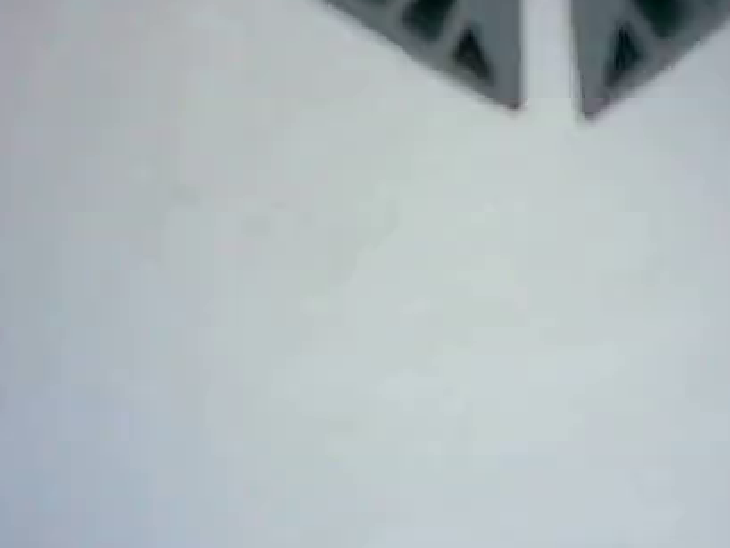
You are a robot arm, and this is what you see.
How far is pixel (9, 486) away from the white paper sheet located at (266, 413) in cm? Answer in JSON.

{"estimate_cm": 5.9}

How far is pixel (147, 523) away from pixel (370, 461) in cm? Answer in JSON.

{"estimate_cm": 4.9}

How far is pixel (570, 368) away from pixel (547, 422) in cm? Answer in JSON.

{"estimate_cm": 1.4}

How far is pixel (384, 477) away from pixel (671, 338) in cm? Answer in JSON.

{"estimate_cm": 7.1}

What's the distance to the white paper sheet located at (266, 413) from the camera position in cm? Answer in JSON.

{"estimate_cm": 18.0}

